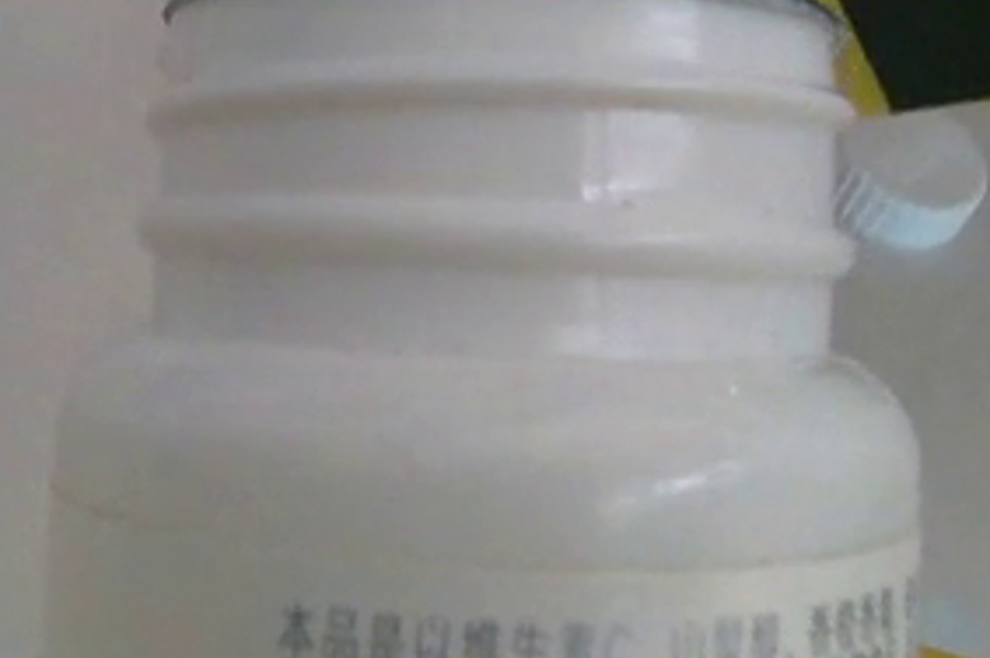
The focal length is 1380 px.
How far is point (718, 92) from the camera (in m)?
0.060
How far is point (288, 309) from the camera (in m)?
0.060
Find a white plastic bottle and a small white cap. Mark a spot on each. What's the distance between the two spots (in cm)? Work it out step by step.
White plastic bottle: at (484, 617), depth: about 5.3 cm
Small white cap: at (911, 173), depth: about 36.4 cm
Gap in the image plane: about 12.8 cm
Depth gap = 36.4 - 5.3 = 31.1 cm
Total distance = sqrt(gap in the image plane^2 + depth gap^2) = sqrt(12.8^2 + 31.1^2) = 33.6 cm
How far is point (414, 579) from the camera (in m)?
0.054
